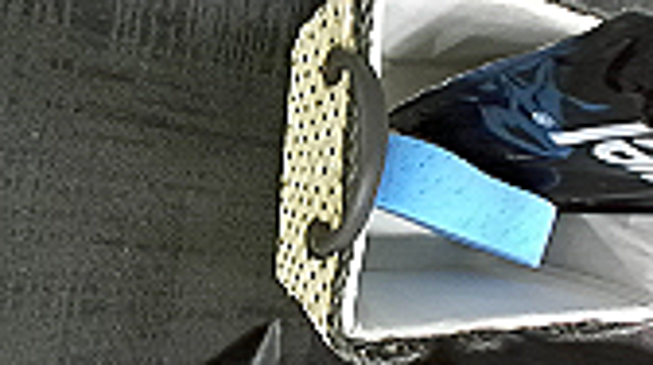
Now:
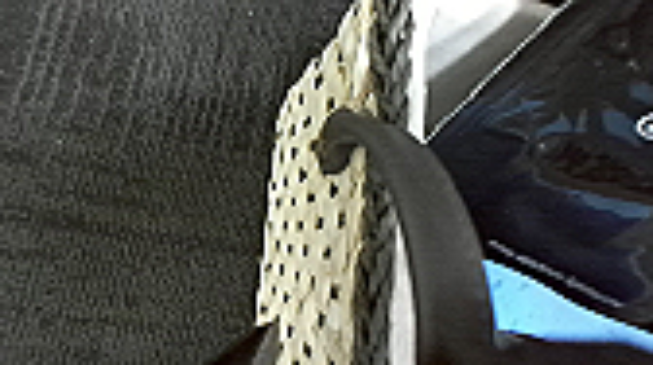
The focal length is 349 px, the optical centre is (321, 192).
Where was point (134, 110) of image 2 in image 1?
[192, 43]
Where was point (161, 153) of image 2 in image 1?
[213, 75]
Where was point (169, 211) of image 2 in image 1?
[220, 117]
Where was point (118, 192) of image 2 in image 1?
[187, 102]
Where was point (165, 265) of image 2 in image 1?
[220, 153]
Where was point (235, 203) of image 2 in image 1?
[265, 112]
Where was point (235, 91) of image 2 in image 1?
[261, 28]
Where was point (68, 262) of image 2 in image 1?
[160, 148]
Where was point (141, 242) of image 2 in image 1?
[204, 138]
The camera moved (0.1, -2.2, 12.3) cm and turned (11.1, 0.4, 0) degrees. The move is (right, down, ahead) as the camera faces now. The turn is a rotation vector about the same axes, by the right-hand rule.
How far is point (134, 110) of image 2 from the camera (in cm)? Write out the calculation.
Match in image 1: (192, 43)
Lens distortion: small
Corrected for the turn = (192, 43) rotated by (-11.1, -0.4, 0) degrees = (197, 117)
Disparity in x = 197 − 134 = 63 px
Pixels from centre = 197 − 321 = -124 px
Depth = (focal length × move right − pixels from centre × move ahead) ÷ disparity = (349 × 0.1 − (-124) × 12.3) ÷ 63 = (34.9 − (-1525.2)) ÷ 63 = 1560.1 ÷ 63 = 24.8 cm
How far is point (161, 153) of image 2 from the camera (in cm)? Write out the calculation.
Match in image 1: (213, 75)
Lens distortion: small
Corrected for the turn = (213, 75) rotated by (-11.1, -0.4, 0) degrees = (215, 146)
Disparity in x = 215 − 161 = 54 px
Pixels from centre = 215 − 321 = -106 px
Depth = (focal length × move right − pixels from centre × move ahead) ÷ disparity = (349 × 0.1 − (-106) × 12.3) ÷ 54 = (34.9 − (-1303.8)) ÷ 54 = 1338.7 ÷ 54 = 24.8 cm
